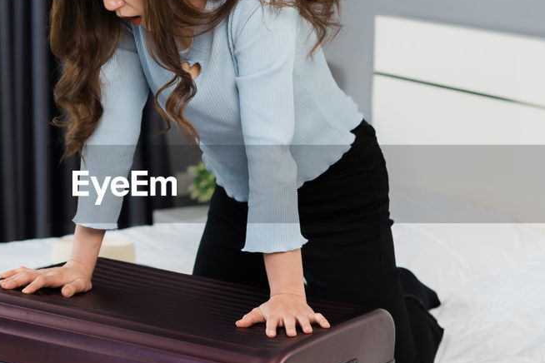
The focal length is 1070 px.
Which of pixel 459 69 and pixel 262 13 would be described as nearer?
pixel 262 13

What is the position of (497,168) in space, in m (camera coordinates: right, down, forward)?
(0.60, -0.03, 2.89)

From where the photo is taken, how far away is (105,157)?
184 centimetres

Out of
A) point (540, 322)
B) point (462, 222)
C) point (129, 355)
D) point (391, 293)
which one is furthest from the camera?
point (462, 222)

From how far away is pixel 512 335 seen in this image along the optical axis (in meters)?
2.25

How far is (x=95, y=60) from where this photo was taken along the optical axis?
1.78 m

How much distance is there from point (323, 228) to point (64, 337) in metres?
0.52

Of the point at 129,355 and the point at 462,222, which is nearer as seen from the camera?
the point at 129,355

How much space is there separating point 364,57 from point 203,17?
1933 mm

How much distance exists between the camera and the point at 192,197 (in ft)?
13.1

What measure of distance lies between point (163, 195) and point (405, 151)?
1131 mm

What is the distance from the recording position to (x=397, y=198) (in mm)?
2846

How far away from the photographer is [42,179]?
12.0 feet

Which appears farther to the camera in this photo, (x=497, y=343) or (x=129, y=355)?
(x=497, y=343)

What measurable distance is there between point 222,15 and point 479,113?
1443 mm

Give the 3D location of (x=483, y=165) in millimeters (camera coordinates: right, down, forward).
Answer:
(569, -44, 2926)

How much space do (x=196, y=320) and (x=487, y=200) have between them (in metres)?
1.52

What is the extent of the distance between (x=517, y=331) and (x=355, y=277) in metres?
0.55

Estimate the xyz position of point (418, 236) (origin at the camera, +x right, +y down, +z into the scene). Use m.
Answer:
(0.36, 0.13, 2.66)

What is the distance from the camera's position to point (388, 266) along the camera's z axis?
75.5 inches

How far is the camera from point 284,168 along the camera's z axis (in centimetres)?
162

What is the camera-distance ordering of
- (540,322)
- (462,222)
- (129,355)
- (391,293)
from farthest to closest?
(462,222), (540,322), (391,293), (129,355)

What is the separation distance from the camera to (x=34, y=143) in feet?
12.0
